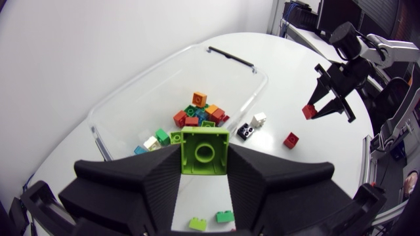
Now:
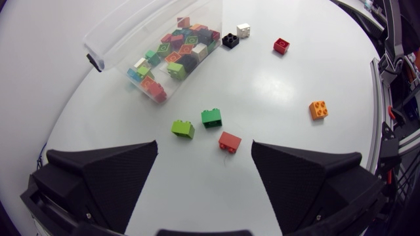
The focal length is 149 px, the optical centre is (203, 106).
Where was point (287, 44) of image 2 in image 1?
[297, 139]
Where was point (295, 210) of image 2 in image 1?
on the gripper
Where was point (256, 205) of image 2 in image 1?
out of view
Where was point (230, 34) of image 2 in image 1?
[246, 124]
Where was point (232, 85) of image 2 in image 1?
hidden
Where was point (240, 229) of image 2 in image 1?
out of view
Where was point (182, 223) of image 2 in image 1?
out of view
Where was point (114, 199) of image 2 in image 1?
on the gripper
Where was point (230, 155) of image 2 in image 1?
out of view
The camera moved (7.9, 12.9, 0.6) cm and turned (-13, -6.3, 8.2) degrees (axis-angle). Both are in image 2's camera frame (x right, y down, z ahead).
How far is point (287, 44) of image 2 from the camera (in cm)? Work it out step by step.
Same point in image 1: (297, 139)
Lens distortion: too large to triangulate
Depth by eye ≈ 30.2 cm
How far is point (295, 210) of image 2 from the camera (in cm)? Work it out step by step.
Same point in image 1: it moves with the camera, so can't triangulate
Depth by eye ≈ 4.4 cm
